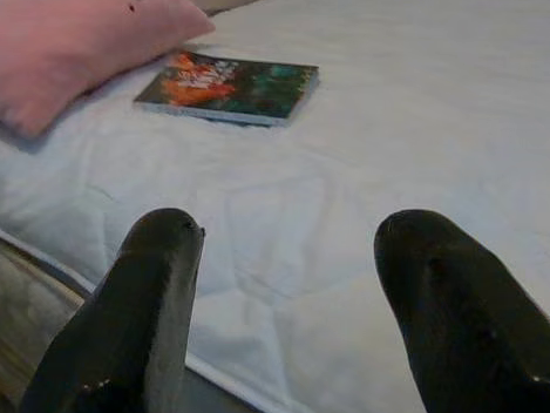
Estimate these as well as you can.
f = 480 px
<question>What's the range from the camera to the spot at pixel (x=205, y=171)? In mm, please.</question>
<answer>448 mm</answer>
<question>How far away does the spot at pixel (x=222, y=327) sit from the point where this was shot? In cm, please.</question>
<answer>34.6 cm</answer>
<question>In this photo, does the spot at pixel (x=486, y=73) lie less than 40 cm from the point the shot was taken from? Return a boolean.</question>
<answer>false</answer>
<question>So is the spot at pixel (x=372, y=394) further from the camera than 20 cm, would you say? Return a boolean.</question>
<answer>true</answer>
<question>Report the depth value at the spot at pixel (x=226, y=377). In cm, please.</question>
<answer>33.5 cm</answer>
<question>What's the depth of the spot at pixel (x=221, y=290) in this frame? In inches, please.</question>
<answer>14.2 in</answer>
